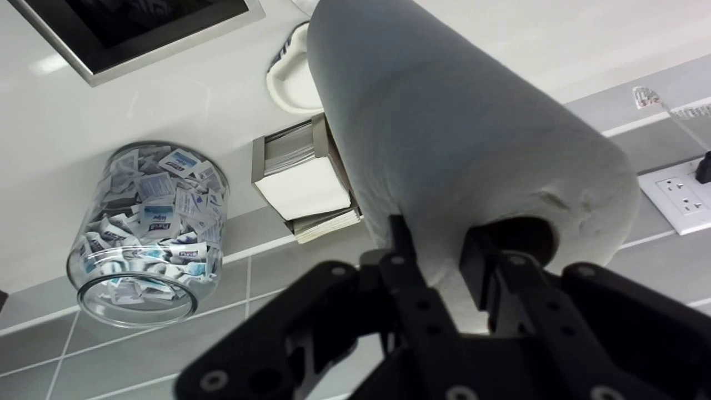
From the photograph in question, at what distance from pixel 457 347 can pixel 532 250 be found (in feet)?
0.299

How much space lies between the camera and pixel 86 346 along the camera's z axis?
0.803 meters

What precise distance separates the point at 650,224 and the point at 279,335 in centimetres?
67.1

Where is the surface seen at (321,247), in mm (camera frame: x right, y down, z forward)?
(-69, 87, 771)

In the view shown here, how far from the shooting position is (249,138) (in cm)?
72.4

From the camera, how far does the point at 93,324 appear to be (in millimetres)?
831

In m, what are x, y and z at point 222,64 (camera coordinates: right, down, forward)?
(-0.206, -0.208, 0.618)

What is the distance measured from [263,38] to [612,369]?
0.617 meters

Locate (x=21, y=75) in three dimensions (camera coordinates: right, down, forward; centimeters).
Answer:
(-48.3, -18.1, 58.4)

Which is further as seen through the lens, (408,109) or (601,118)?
(601,118)

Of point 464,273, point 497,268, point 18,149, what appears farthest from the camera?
point 18,149

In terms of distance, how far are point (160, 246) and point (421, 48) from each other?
53.3 centimetres

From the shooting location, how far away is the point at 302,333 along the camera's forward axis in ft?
0.318

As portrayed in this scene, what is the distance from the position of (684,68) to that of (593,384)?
2.976ft

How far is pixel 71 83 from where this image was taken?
0.605 metres

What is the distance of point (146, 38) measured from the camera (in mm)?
619

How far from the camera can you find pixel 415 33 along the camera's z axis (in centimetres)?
20.1

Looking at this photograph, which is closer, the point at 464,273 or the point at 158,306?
the point at 464,273

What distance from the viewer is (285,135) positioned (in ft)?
2.341

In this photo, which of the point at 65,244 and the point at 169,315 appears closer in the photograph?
the point at 169,315

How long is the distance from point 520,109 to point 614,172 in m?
0.040

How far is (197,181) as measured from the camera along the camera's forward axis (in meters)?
0.684

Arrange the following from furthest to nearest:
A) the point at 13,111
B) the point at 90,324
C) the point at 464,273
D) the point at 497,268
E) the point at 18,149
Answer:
the point at 90,324
the point at 18,149
the point at 13,111
the point at 464,273
the point at 497,268
